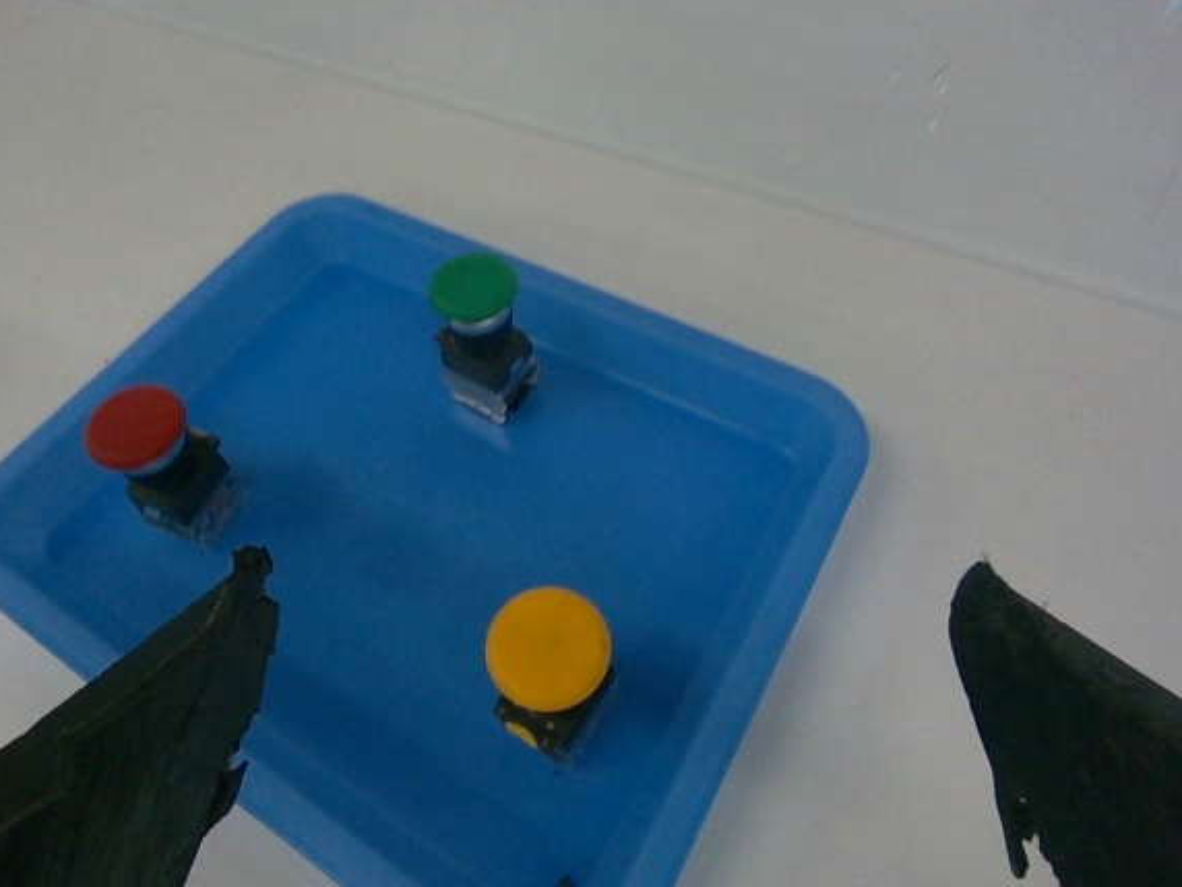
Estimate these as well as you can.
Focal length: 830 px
is the yellow button at (550, 652) too wide for a gripper opening of 60 millimetres?
Answer: no
To put the yellow button at (550, 652) at the green button at (478, 286), which way in the frame must it move? Answer with up or down.
Answer: up
